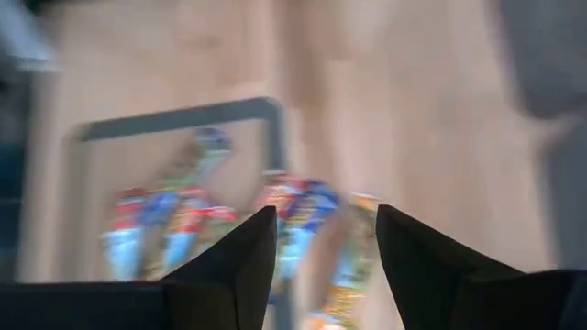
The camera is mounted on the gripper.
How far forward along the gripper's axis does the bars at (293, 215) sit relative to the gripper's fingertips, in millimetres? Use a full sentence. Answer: Counting only the direction the gripper points, the bars at (293, 215) is ahead of the jaw tips by 168 millimetres.
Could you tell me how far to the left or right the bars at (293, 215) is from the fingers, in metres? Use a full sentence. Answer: The lateral move that lines the hand up with the bars at (293, 215) is 0.014 metres to the left.
